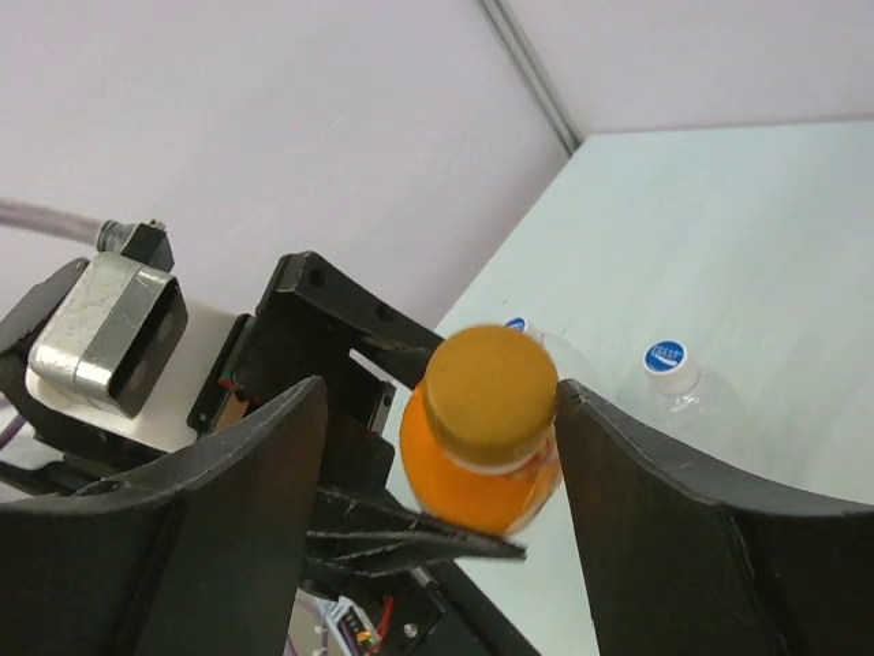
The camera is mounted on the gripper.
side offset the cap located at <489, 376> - Right: 1.4 cm.
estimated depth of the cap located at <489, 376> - 14.8 cm.
